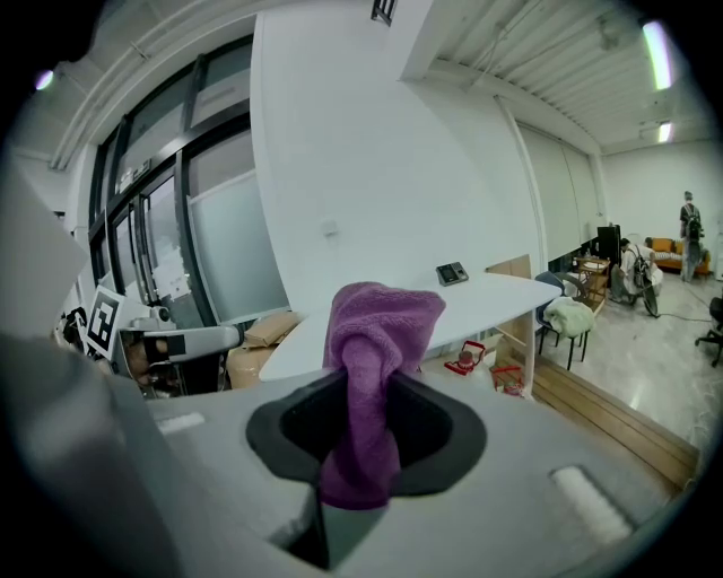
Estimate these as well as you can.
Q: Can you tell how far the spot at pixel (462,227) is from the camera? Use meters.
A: 1.117 m
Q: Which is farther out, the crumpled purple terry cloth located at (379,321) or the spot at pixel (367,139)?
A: the spot at pixel (367,139)
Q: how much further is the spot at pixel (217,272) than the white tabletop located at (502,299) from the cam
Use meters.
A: 0.672 m
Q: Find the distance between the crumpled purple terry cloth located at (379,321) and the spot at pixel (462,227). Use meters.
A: 1.317 m
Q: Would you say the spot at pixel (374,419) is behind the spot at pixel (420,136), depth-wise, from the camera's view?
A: no
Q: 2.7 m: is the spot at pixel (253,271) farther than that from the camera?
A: no
